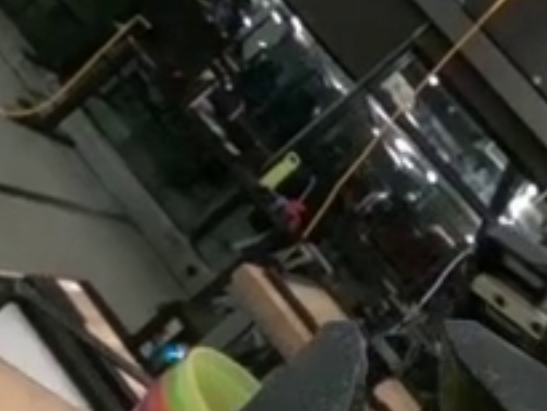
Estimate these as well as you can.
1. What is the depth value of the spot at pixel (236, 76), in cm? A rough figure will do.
Measured from the camera, the spot at pixel (236, 76) is 446 centimetres away.
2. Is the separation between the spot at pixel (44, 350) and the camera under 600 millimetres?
nope
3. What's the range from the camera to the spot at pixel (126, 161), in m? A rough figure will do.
The camera is separated from the spot at pixel (126, 161) by 4.49 metres.
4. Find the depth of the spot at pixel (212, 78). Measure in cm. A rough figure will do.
Seen from the camera, the spot at pixel (212, 78) lies at a depth of 444 centimetres.
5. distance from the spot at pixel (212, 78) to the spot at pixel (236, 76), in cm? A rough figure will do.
The direct distance between the spot at pixel (212, 78) and the spot at pixel (236, 76) works out to 12 centimetres.
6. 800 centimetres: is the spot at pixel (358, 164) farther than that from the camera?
nope
